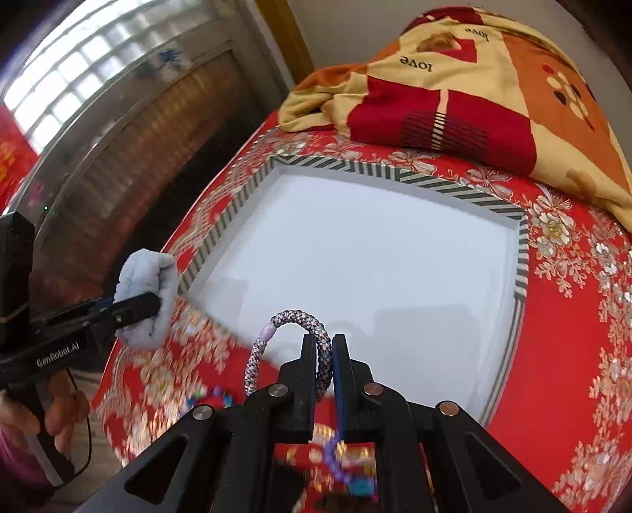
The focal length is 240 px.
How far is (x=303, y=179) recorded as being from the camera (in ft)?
1.041

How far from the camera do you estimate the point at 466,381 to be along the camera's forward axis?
6.47 inches

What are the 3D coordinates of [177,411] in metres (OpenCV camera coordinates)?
(-0.169, 0.159, 0.225)

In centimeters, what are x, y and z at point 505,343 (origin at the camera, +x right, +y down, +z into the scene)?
(15.3, 5.2, 15.1)

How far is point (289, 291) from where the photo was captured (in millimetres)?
248

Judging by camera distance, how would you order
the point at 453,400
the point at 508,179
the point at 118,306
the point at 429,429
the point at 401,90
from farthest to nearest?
the point at 401,90 → the point at 508,179 → the point at 453,400 → the point at 118,306 → the point at 429,429

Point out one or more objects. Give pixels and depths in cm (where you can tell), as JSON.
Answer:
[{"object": "white striped-rim tray", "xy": [521, 252], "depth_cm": 17.0}, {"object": "speckled woven cord bracelet", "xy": [291, 320]}]

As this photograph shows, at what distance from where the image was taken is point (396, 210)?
0.834 ft

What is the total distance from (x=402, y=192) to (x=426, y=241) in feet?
0.231

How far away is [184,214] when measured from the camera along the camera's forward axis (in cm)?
48.8

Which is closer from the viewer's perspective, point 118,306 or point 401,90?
point 118,306

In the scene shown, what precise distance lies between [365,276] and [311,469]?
18.9cm

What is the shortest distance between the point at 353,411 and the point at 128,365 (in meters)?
0.384

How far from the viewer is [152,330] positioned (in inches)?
6.06

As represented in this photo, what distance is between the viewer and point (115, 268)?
0.376 metres

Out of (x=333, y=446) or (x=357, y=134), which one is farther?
(x=357, y=134)

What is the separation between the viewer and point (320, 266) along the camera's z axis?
0.822 feet

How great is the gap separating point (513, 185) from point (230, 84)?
62.3 cm
